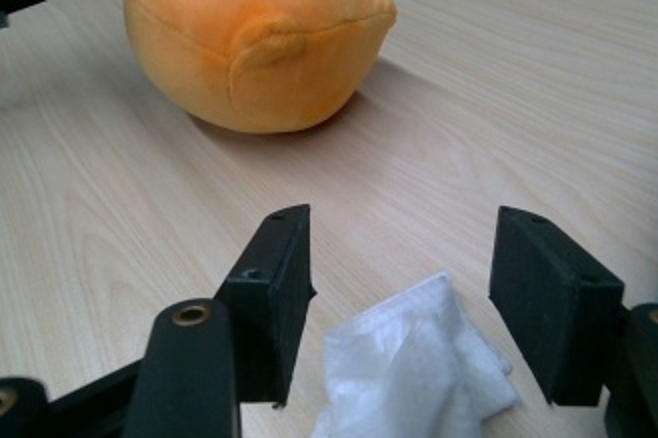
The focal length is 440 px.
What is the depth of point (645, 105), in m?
0.248
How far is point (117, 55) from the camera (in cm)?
37.2
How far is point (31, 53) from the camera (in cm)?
39.7
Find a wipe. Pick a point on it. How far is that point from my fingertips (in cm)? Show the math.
Where the fingertips would meet: pixel (394, 231), depth: about 11.2 cm
Wipe: pixel (417, 383), depth: about 13.6 cm
Forward = object depth - fingertip depth = 13.6 - 11.2 = 2.4 cm
Right of the fingertips: about 0.9 cm
Down from the fingertips: about 4.9 cm
Distance = sqrt(forward^2 + right^2 + down^2) = sqrt(2.4^2 + 0.9^2 + 4.9^2) = 5.5 cm
